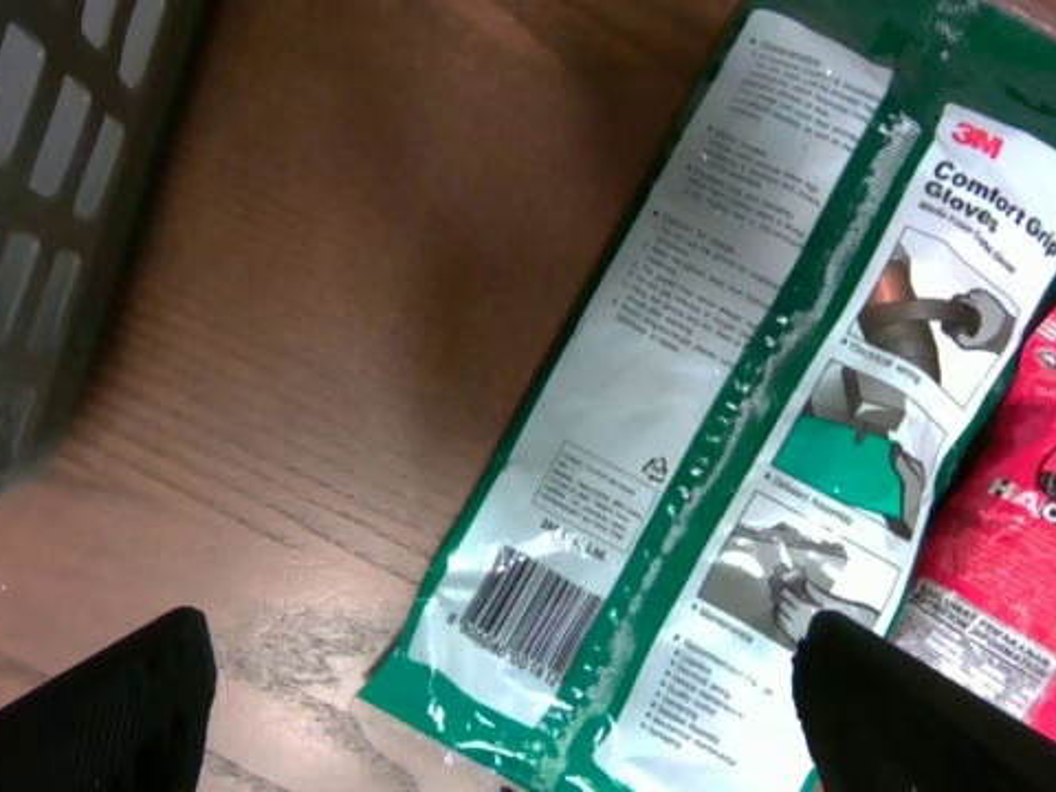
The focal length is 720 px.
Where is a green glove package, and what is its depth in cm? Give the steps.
Pixel: (903, 152)
Endpoints: (584, 300), (939, 491)
Size in the image = √((939 - 584)² + (491 - 300)²) = 403 px
Actual size ≈ 12.6 cm
Depth = focal length · actual size / size in the image = 720 · 12.6 / 403 = 22.5 cm
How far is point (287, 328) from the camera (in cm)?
23.2
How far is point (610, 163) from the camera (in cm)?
23.6
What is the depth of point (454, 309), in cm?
23.4
